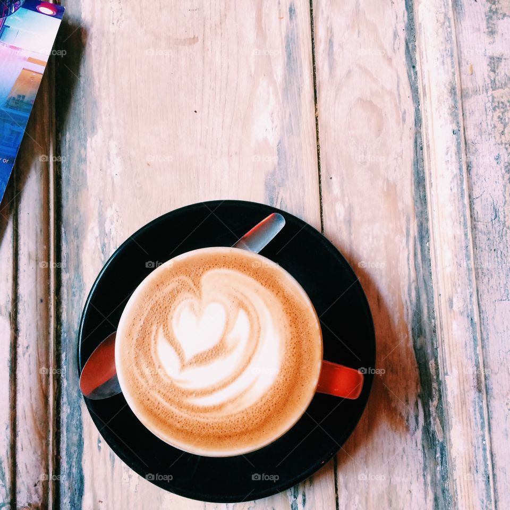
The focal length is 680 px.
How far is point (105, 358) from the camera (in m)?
0.342
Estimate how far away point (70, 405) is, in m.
0.368
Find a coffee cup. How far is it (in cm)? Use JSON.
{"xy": [223, 353], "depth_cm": 32.2}
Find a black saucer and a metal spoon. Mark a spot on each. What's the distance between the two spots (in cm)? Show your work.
Black saucer: pixel (336, 334), depth ≈ 34.7 cm
Metal spoon: pixel (105, 351), depth ≈ 34.1 cm
Offset in the image plane ≈ 11.6 cm
Depth offset = 34.7 − 34.1 = 0.6 cm
Distance = √(offset in the image plane² + depth offset²) = √(11.6² + 0.6²) = 11.6 cm
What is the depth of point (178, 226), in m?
0.345
